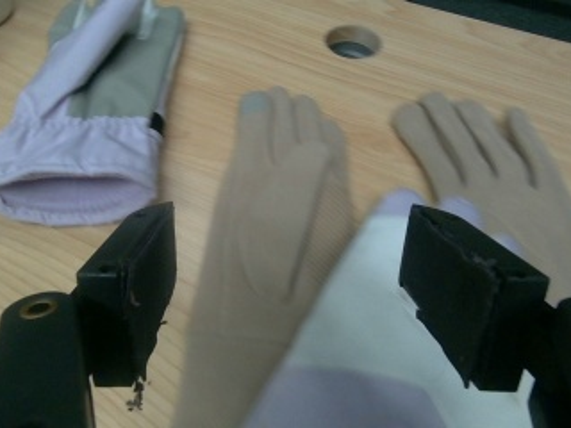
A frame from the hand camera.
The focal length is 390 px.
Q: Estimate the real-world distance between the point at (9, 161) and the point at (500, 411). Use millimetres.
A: about 279 mm
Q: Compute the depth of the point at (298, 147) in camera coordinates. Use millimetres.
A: about 250 mm
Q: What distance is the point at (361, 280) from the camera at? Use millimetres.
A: about 184 mm
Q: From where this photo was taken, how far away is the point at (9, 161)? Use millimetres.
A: about 216 mm
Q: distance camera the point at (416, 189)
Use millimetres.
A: about 265 mm
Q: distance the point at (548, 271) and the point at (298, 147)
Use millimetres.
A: about 155 mm
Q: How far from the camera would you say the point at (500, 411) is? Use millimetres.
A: about 164 mm
